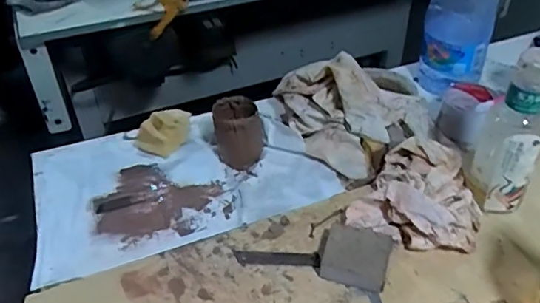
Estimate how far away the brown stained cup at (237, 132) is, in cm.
72.0
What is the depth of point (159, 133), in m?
0.734
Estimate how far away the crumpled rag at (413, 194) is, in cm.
62.9
